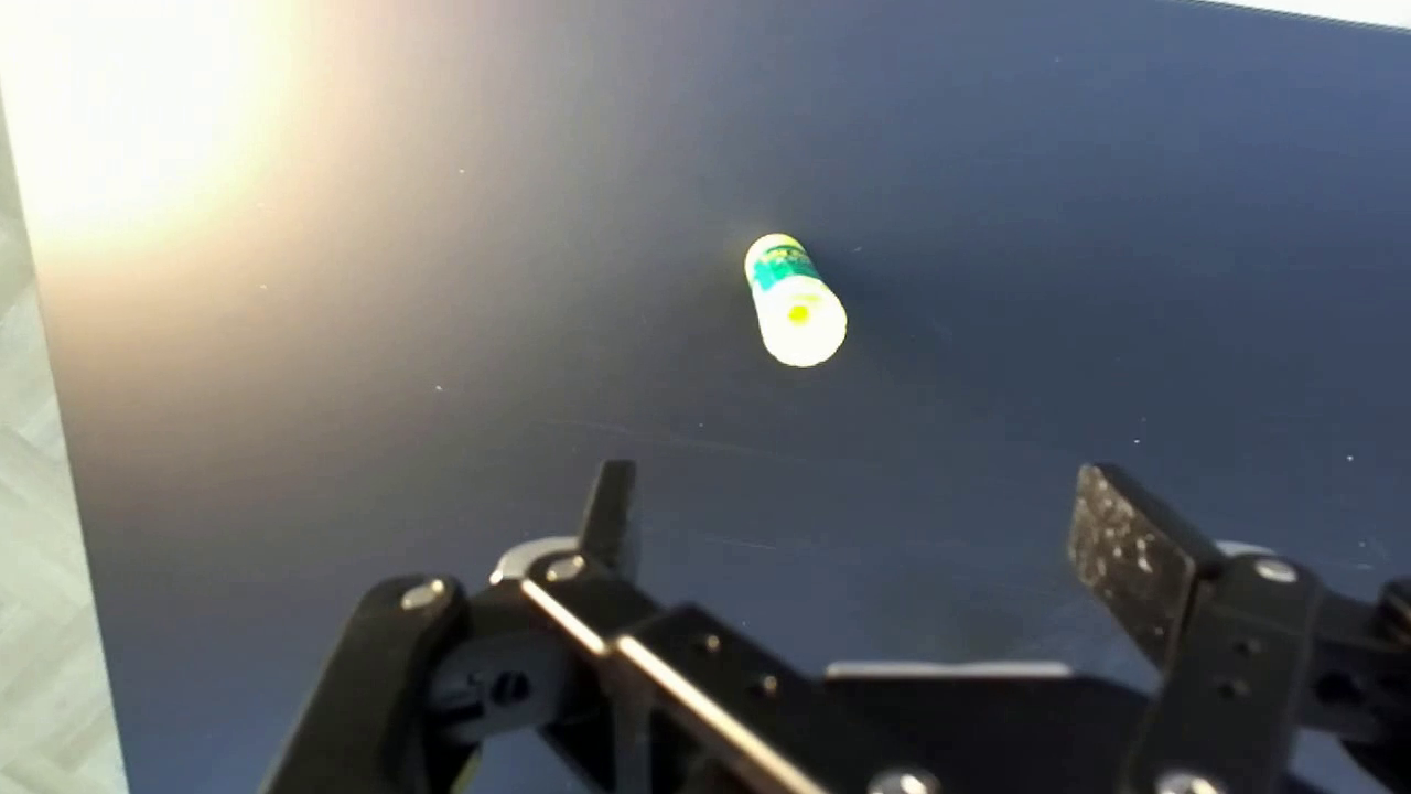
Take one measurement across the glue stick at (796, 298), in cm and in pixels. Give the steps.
Real size: about 2.8 cm
Opposite edges: (757, 309), (829, 290)
Size in pixels = sqrt((829 - 757)^2 + (309 - 290)^2) = 74 px
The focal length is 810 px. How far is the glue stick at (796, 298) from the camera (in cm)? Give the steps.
Distance from the camera = focal length * real size / size in pixels = 810 * 2.8 / 74 = 30.6 cm
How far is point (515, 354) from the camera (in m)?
0.422
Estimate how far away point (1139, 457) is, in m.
0.450
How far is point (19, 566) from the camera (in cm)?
134.9
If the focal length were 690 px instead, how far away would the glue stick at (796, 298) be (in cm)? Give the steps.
Distance from the camera = focal length * real size / size in pixels = 690 * 2.8 / 74 = 26.1 cm
